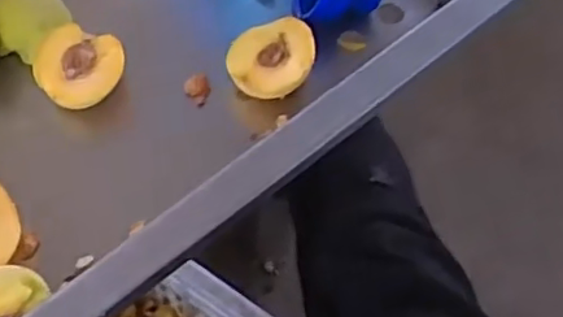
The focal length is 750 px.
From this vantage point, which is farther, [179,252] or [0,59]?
[0,59]

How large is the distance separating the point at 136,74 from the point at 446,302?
300mm

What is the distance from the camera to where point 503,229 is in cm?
95.0

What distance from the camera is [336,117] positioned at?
467 mm

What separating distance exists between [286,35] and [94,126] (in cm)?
15.2

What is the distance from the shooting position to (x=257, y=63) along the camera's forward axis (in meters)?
0.519

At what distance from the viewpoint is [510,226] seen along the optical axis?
37.20 inches

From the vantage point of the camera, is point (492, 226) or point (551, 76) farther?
point (551, 76)

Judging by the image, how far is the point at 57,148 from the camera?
1.749ft

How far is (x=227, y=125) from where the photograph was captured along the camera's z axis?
0.545 m

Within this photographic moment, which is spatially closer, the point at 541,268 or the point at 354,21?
the point at 354,21

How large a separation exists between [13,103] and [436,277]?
354mm

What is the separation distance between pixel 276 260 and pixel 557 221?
34.9 cm

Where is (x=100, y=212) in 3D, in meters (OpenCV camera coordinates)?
(-0.131, 0.039, 0.545)

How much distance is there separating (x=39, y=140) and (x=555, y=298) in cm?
66.0

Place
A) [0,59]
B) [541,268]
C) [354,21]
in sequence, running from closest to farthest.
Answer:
[0,59] → [354,21] → [541,268]

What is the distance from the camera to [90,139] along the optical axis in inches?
21.22

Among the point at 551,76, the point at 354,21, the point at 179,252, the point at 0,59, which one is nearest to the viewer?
the point at 179,252

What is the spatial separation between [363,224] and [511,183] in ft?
1.197

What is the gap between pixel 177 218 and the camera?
44.0 cm

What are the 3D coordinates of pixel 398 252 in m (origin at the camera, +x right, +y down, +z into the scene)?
(0.099, 0.079, 0.633)

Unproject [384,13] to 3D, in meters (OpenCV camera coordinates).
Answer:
(0.081, -0.113, 0.590)

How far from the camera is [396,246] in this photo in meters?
0.639
